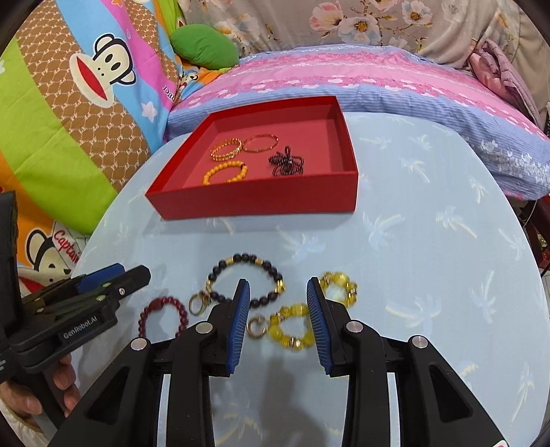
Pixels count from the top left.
**Question:** Give me the depth of the spot at pixel [150, 132].
A) 4 inches B) 8 inches C) 18 inches
**Answer:** C)

**Question:** Depth ordering question: the spot at pixel [204, 332] in front of the spot at pixel [143, 300] relative to the camera?
A) Yes B) No
**Answer:** A)

**Question:** Please give distance of the spot at pixel [150, 132] from the spot at pixel [390, 205].
A) 21 inches B) 96 inches C) 45 inches D) 207 inches
**Answer:** A)

**Question:** Find the depth of the spot at pixel [271, 187].
A) 2 inches B) 15 inches C) 8 inches D) 4 inches
**Answer:** C)

**Question:** Work out how far the spot at pixel [234, 137] is from the spot at pixel [143, 300].
A) 8 inches B) 19 inches C) 12 inches D) 28 inches
**Answer:** C)

**Question:** how far past the spot at pixel [390, 205] is the spot at pixel [234, 137], depth-wise
A) 7 inches B) 55 inches C) 14 inches D) 27 inches
**Answer:** A)

